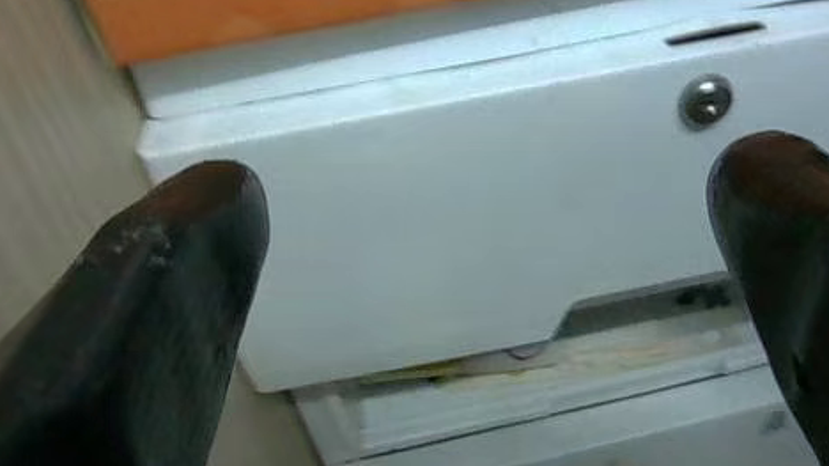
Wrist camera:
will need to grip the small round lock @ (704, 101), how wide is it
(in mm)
I'd estimate 20 millimeters.
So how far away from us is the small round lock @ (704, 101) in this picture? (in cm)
That's 26.3 centimeters.
